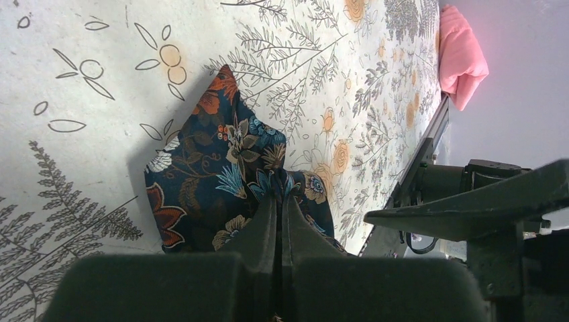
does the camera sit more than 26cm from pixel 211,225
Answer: nope
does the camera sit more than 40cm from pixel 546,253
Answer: nope
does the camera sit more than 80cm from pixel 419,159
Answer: nope
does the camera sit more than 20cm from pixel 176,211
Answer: nope
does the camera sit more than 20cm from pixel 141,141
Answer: nope
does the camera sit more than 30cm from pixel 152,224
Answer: nope
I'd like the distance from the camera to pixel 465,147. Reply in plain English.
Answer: Estimated at 68.9cm.
